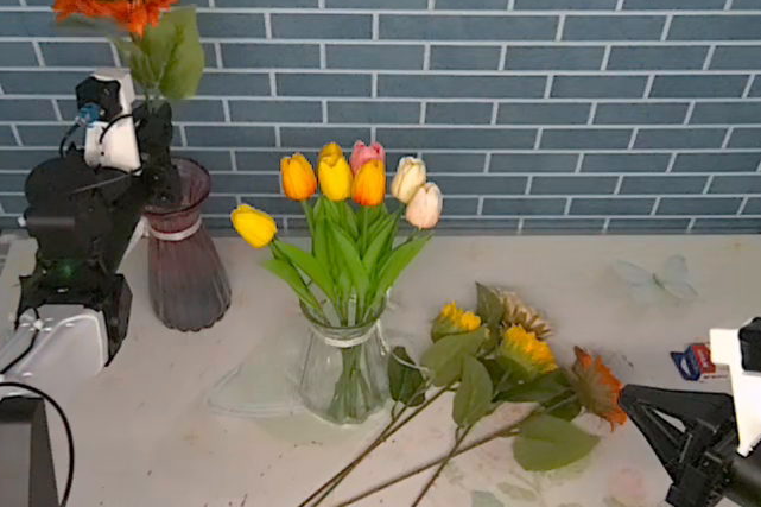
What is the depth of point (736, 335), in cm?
59.2
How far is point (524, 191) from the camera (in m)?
1.222
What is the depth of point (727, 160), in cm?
118.0
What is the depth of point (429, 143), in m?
1.142
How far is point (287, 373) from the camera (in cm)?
108.3
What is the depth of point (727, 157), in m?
1.176
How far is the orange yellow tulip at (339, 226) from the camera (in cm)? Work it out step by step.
Edges: (332, 141), (346, 310)
Physical size ≈ 18.2 cm
Size in the image = √((346 - 332)² + (310 - 141)²) = 170 px
Focal length ≈ 870 px
Distance from the camera = focal length · physical size / size in the image = 870 · 18.2 / 170 = 93.1 cm
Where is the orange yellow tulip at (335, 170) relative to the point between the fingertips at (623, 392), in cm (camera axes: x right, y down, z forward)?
-23.5, -20.3, 17.1
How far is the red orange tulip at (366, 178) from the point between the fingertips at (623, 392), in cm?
31.9
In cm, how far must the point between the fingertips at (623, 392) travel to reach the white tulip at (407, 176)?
31.2
